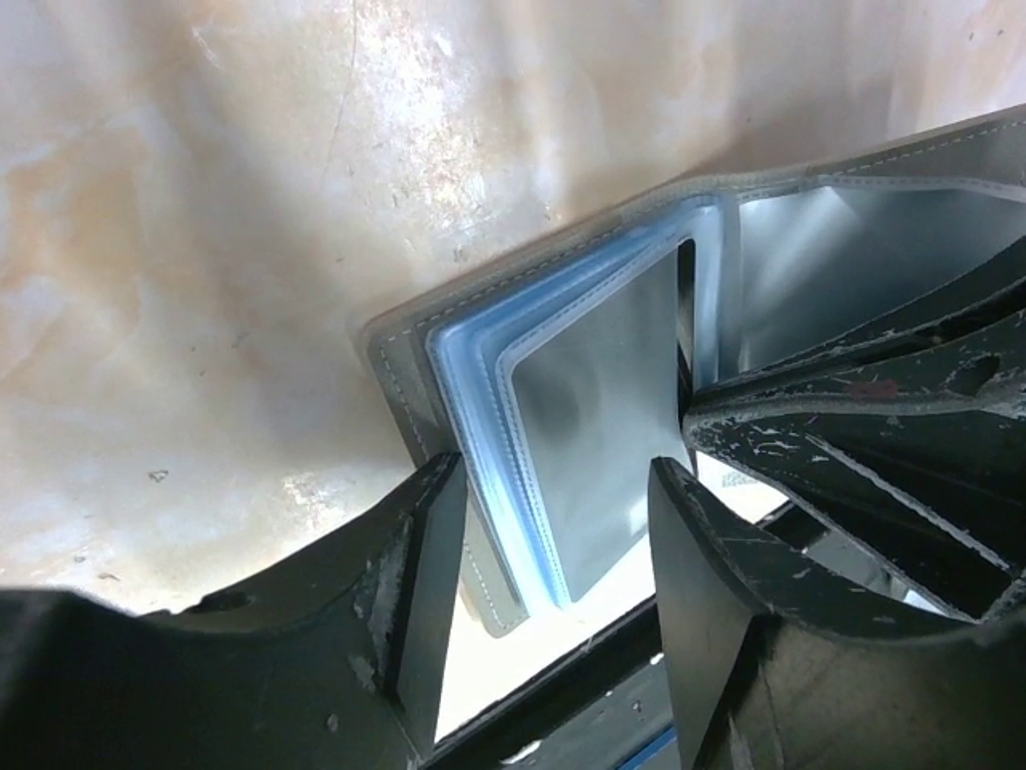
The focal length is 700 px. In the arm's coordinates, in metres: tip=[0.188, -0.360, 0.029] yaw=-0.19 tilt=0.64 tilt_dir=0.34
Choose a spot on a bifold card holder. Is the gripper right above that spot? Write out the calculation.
Bifold card holder: at (528, 360)
Going straight down, the gripper lands at: (532, 455)
Error right in the image ~ -0.001 m
Error up in the image ~ 0.024 m
Image right, in the arm's axes = (cos(yaw), sin(yaw)) = (cos(-0.19), sin(-0.19)) = (0.982, -0.189)
Image up, in the arm's axes = (-sin(yaw), cos(yaw)) = (0.189, 0.982)
Move = error right * image right + error up * image up = -0.001 * (0.982, -0.189) + 0.024 * (0.189, 0.982) = (0.004, 0.024) m
Target = tip + move = (0.188, -0.360) + (0.004, 0.024) = (0.192, -0.336) m
Length of the move = sqrt(0.004**2 + 0.024**2) = 0.024 m
Lined up (within 0.02 m)? 0.024 >= 0.02, so no
